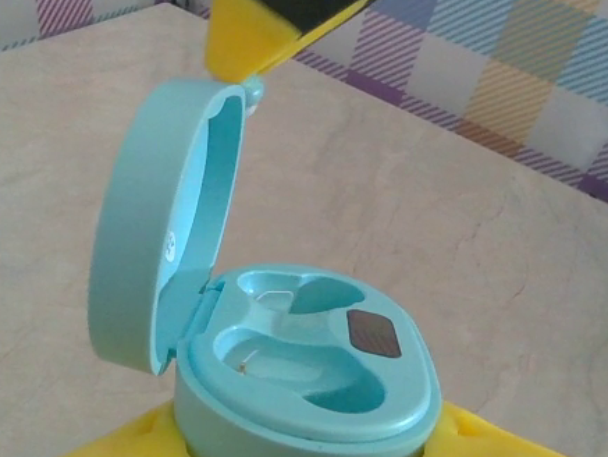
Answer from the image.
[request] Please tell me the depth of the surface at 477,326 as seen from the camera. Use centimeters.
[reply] 43.5cm.
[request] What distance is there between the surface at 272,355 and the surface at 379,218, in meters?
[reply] 0.441m.
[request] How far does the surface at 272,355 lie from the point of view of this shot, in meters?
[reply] 0.083m.
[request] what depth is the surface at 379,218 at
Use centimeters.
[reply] 51.6cm.
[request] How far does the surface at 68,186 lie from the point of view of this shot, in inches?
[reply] 18.0in.
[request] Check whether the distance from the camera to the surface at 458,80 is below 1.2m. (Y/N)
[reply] Y.
